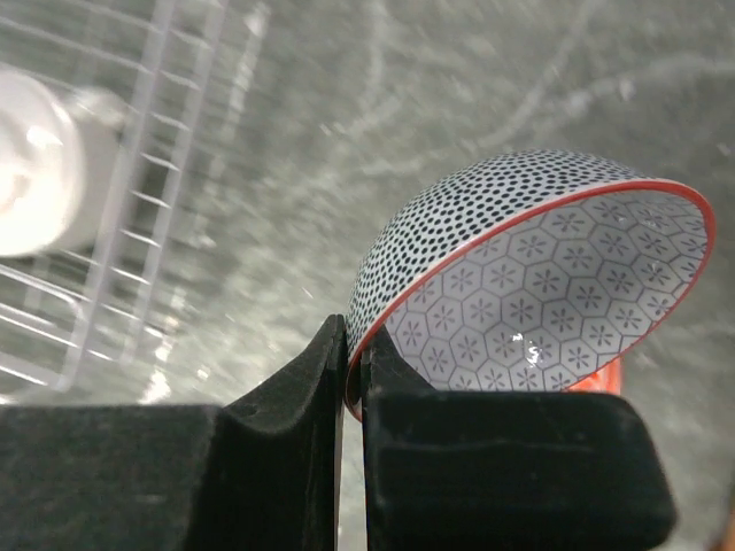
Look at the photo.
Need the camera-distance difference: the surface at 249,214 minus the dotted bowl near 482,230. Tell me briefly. About 231 millimetres.
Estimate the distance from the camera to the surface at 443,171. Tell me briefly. 321 millimetres or so.
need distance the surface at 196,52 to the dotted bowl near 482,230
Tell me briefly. I'd say 313 millimetres.
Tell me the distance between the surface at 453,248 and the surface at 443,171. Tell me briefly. Best guess: 227 millimetres.
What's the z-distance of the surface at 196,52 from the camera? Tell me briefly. Estimated at 329 millimetres.
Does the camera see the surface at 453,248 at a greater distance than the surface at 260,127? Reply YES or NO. NO
